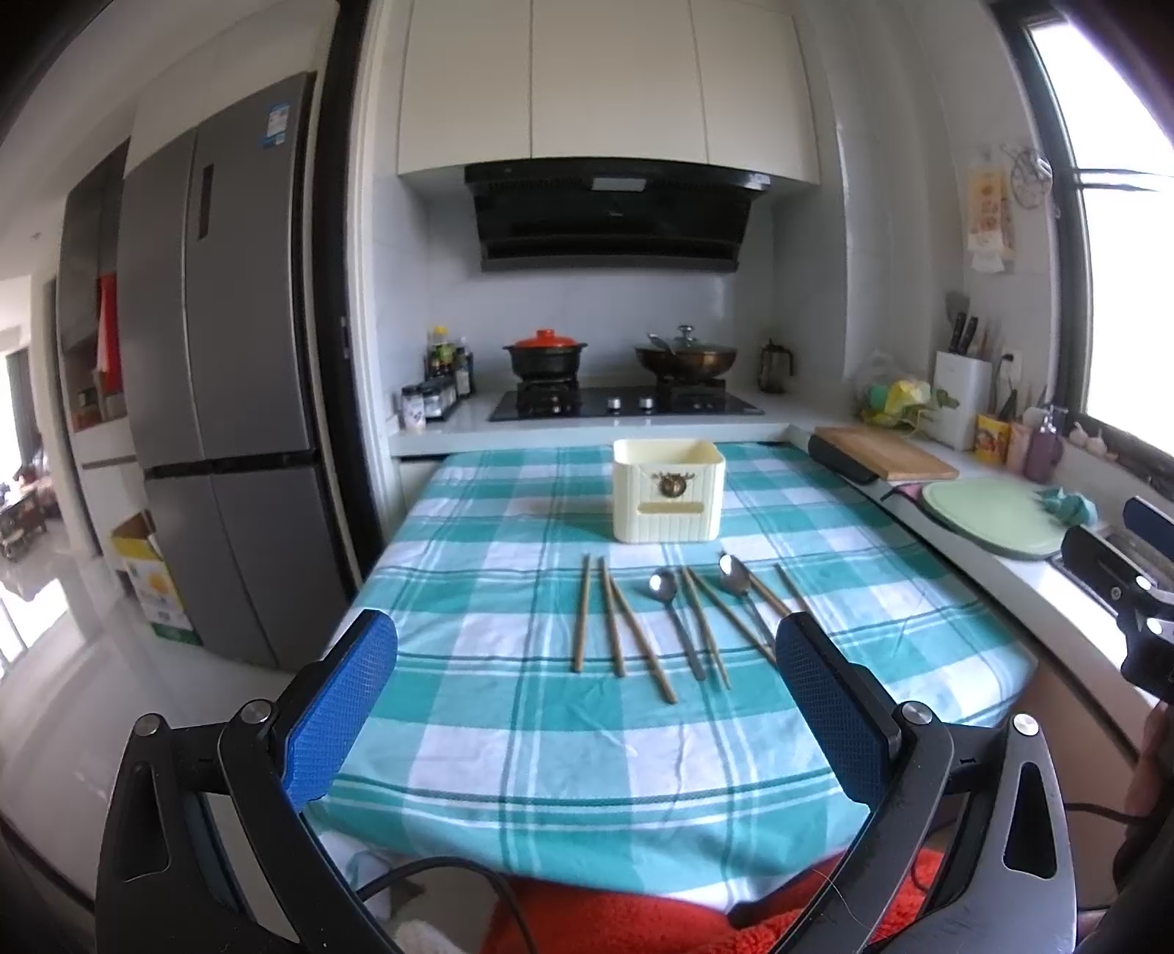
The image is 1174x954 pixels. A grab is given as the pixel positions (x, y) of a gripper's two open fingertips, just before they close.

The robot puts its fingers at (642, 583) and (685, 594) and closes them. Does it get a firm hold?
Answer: Yes

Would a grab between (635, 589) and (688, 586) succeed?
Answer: Yes

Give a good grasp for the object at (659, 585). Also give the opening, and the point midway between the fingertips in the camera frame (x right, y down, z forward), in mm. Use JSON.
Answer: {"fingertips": [[642, 587], [683, 590]], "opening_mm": 52, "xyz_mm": [99, 128, 551]}

